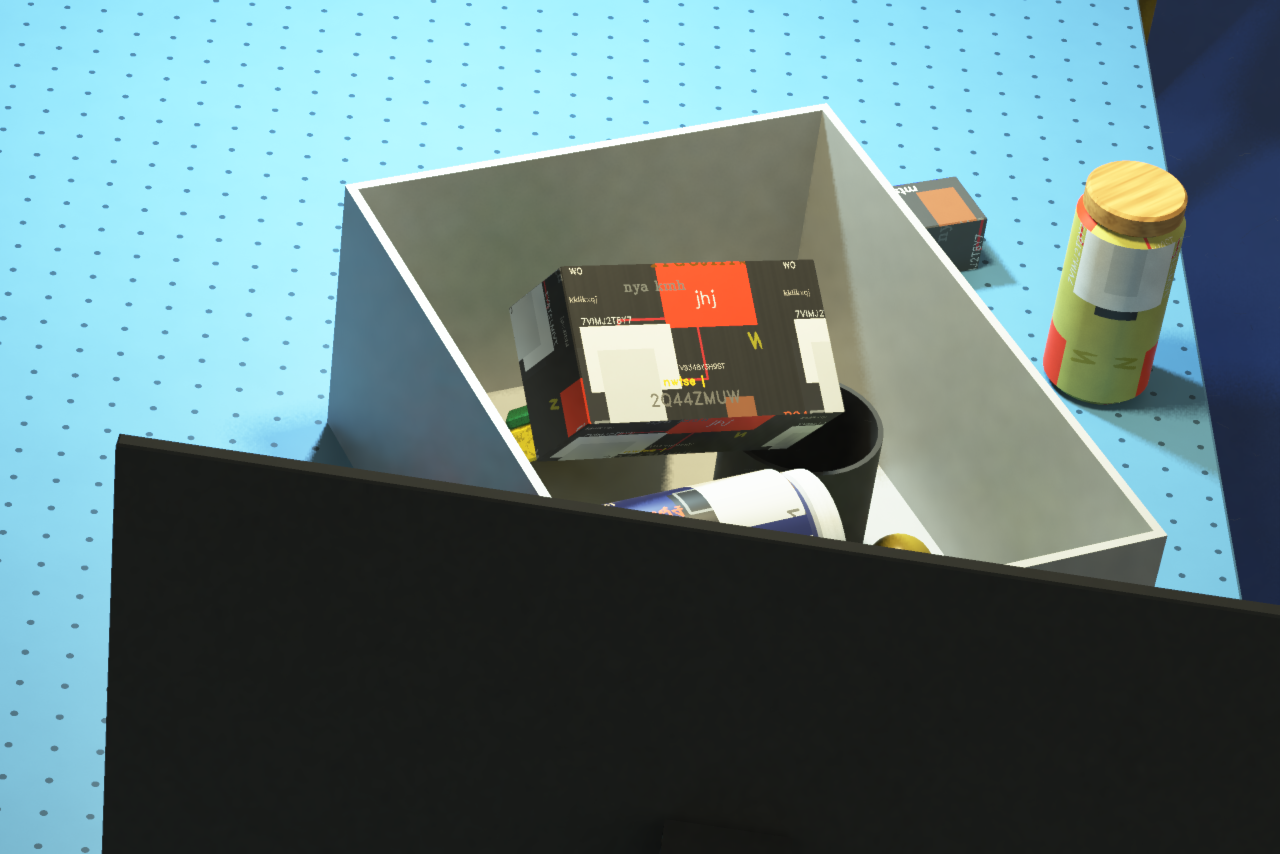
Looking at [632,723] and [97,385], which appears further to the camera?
[97,385]

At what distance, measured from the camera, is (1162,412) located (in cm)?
240.7

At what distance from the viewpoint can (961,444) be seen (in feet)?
7.321

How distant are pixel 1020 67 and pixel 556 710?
3.678ft

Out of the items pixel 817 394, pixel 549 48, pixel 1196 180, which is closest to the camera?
pixel 817 394

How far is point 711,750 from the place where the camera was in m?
1.667

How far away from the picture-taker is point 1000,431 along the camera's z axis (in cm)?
218.6

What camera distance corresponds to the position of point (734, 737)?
1661 millimetres

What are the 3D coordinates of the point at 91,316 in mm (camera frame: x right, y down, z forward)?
(-326, -66, 2366)

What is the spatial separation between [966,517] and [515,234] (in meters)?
0.303

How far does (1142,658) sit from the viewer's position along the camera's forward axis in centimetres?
161.2

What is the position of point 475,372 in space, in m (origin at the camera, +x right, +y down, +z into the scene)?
(-0.096, -0.032, 2.331)

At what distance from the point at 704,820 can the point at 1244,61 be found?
231.0 centimetres

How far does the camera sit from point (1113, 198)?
2327 millimetres

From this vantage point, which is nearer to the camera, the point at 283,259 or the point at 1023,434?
the point at 1023,434

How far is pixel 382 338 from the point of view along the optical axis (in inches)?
86.48

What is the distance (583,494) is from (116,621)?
656 mm
